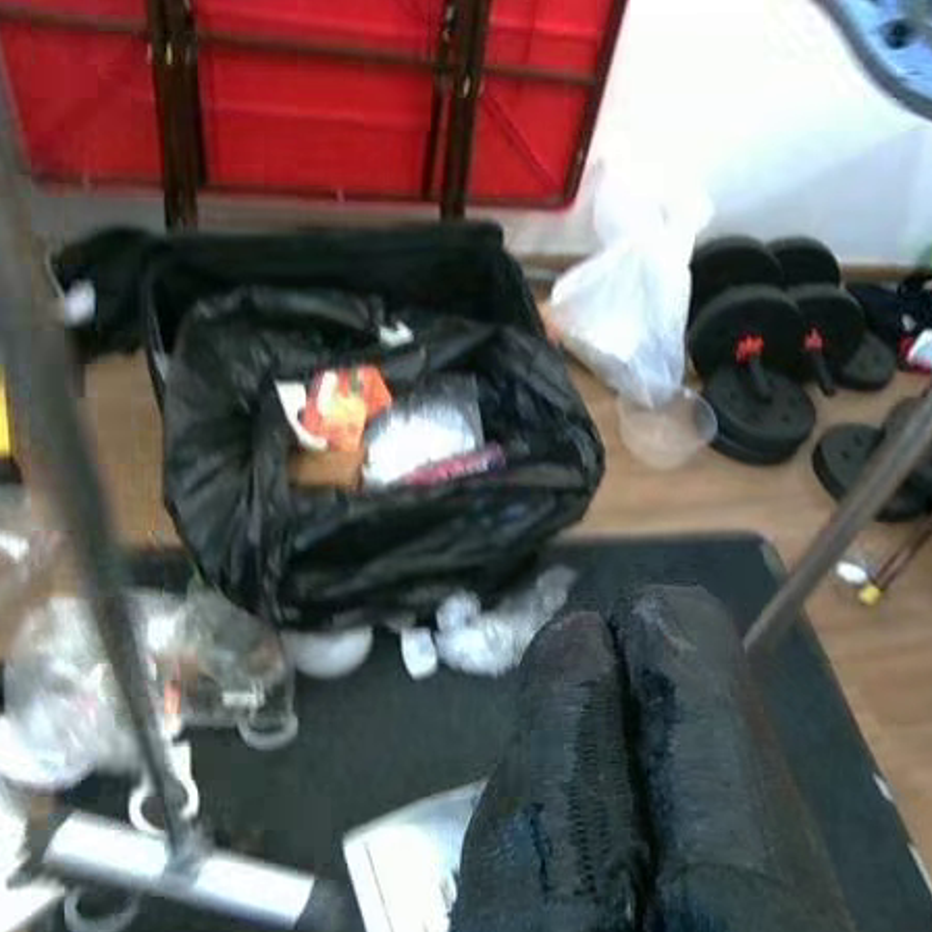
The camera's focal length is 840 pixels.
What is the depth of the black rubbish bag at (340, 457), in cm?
95.0
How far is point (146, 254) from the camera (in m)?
0.980
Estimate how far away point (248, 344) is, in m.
1.041
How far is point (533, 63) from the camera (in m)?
1.273
